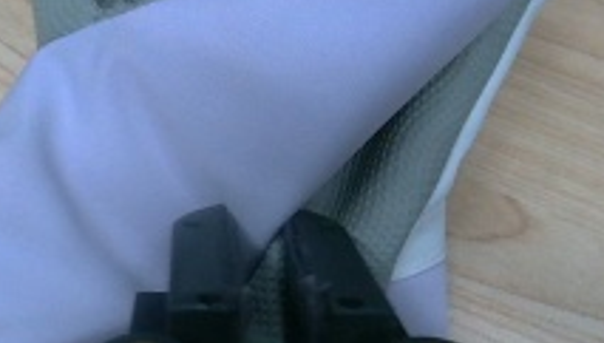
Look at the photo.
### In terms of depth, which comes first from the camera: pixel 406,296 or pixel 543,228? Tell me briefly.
Measured from the camera, the closer of pixel 406,296 and pixel 543,228 is pixel 406,296.

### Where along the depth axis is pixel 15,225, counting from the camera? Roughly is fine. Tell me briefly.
The z-distance from the camera to pixel 15,225 is 0.08 metres.

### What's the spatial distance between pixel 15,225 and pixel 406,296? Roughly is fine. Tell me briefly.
The straight-line distance between pixel 15,225 and pixel 406,296 is 0.06 metres.

